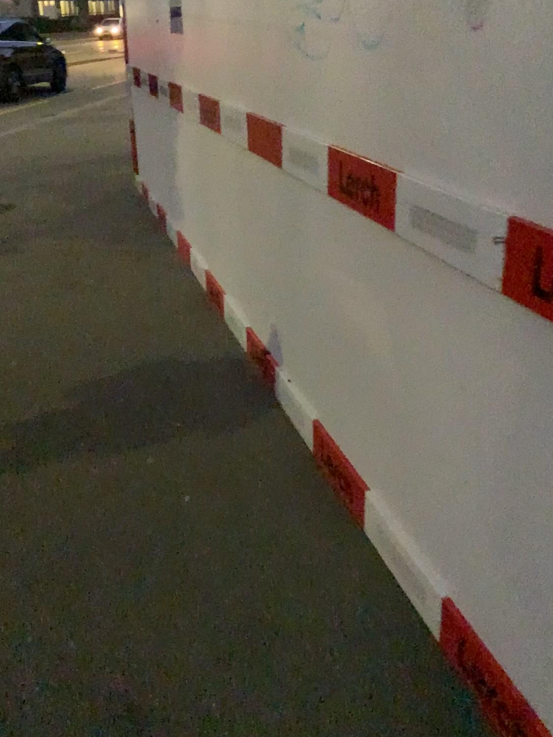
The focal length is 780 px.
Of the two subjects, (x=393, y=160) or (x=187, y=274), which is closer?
(x=393, y=160)

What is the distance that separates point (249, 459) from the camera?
2862mm

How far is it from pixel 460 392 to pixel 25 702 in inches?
49.4

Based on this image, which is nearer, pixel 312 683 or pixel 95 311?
pixel 312 683

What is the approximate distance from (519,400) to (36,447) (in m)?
2.04

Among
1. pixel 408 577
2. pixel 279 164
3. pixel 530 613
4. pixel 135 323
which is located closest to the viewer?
pixel 530 613

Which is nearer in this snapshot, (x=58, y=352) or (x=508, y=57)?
(x=508, y=57)

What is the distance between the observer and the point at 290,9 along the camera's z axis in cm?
250

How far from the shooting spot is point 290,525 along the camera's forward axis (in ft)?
8.18

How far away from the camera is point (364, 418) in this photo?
7.73ft

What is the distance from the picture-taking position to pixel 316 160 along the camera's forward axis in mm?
2458

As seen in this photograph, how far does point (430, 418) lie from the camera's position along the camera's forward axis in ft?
6.28

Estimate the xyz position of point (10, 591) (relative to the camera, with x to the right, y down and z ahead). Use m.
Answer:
(-0.75, 0.63, 2.23)

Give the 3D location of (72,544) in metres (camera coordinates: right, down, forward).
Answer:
(-0.63, 0.54, 2.43)

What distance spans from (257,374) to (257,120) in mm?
1071

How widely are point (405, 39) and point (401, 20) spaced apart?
0.15 feet

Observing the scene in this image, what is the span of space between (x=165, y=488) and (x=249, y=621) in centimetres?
72

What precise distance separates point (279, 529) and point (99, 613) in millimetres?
617

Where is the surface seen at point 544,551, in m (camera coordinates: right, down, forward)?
(0.51, 0.35, 1.49)

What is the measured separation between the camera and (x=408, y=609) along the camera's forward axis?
82.9 inches

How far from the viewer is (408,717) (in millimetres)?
1805

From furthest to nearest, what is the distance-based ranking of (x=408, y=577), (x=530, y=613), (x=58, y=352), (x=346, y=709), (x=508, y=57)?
(x=58, y=352), (x=408, y=577), (x=346, y=709), (x=530, y=613), (x=508, y=57)

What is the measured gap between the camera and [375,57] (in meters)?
1.92
